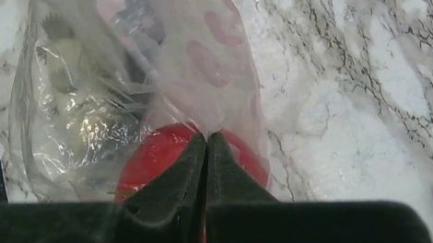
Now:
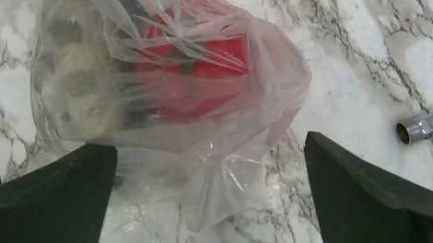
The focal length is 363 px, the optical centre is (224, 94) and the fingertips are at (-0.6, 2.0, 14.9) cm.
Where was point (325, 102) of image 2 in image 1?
[353, 164]
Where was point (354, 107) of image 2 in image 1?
[387, 170]
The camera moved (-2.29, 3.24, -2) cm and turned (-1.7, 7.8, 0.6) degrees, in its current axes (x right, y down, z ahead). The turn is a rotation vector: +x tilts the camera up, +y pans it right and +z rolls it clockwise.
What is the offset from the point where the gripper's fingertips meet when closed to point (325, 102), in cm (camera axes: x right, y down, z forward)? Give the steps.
Match in image 1: (353, 164)
Lens distortion: small
Without the rotation = (353, 164) rotated by (1.7, -7.8, -0.6) degrees = (300, 149)
Parallax in y = 149 - 102 = 47 px
Pixels from centre = 149 - 94 = 55 px
Depth = (focal length × move down - pixels from centre × move ahead) / parallax = (363 × 3.24 - 55 × (-2)) / 47 = (1176.12 - (-110)) / 47 = 1286.12 / 47 = 27.4 cm
Right of the camera = (x - centre x) × depth / focal length = (325 - 224) × 27.4 / 363 = 7.6 cm
Down from the camera = (y - centre y) × depth / focal length = (102 - 94) × 27.4 / 363 = 0.6 cm
Offset = (right, down, depth) - fingertips = (7.6, 0.6, 27.4) - (-0.6, 2.0, 14.9) = (8.2, -1.4, 12.5) cm
Would the fingertips close on that exact spot? no
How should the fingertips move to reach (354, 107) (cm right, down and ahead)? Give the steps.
Match in image 1: (387, 170)
Lens distortion: small
Without the rotation = (387, 170) rotated by (1.7, -7.8, -0.6) degrees = (331, 154)
Parallax in y = 154 - 107 = 47 px
Pixels from centre = 154 - 94 = 60 px
Depth = (focal length × move down - pixels from centre × move ahead) / parallax = (363 × 3.24 - 60 × (-2)) / 47 = (1176.12 - (-120)) / 47 = 1296.12 / 47 = 27.6 cm
Right of the camera = (x - centre x) × depth / focal length = (354 - 224) × 27.6 / 363 = 9.9 cm
Down from the camera = (y - centre y) × depth / focal length = (107 - 94) × 27.6 / 363 = 1.0 cm
Offset = (right, down, depth) - fingertips = (9.9, 1.0, 27.6) - (-0.6, 2.0, 14.9) = (10.5, -1.0, 12.7) cm
Would the fingertips close on that exact spot? no
